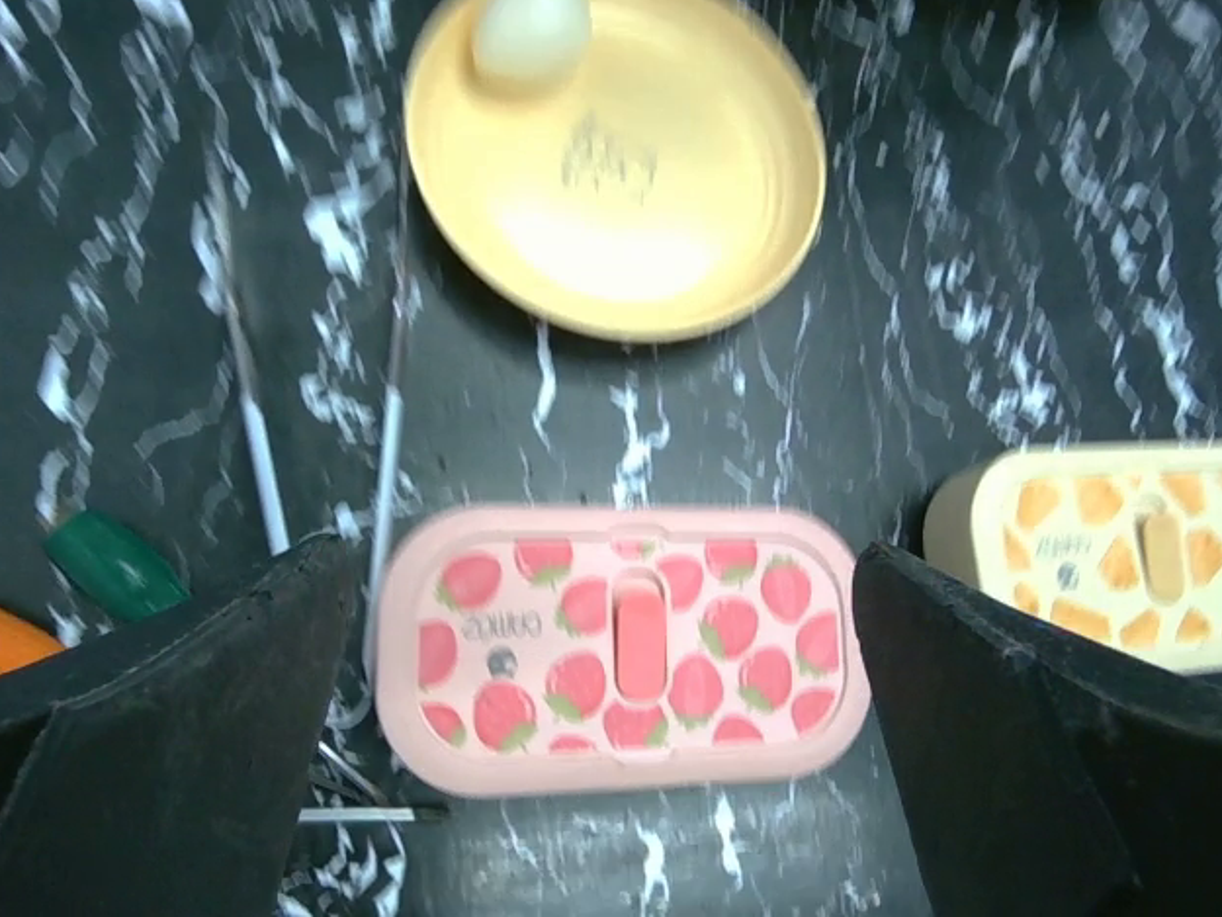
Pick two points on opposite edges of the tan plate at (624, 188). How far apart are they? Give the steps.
Actual size ≈ 19.7 cm
Edges: (411, 160), (824, 160)
Size in pixels = 824 - 411 = 413 px
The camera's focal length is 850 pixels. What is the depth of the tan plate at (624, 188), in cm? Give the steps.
Depth = focal length * actual size / size in pixels = 850 * 19.7 / 413 = 40.5 cm
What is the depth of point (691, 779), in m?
0.308
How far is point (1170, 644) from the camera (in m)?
0.366
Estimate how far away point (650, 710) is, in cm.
30.8
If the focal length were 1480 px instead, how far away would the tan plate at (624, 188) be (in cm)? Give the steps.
Depth = focal length * actual size / size in pixels = 1480 * 19.7 / 413 = 70.6 cm
